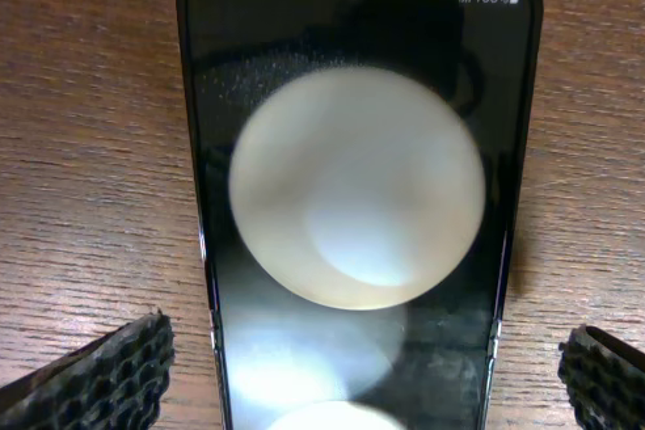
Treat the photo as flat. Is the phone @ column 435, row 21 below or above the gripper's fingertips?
above
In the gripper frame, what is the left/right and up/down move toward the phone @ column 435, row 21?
right by 13 mm / up by 66 mm
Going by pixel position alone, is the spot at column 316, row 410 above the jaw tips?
no
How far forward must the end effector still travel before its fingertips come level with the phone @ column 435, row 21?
approximately 22 mm
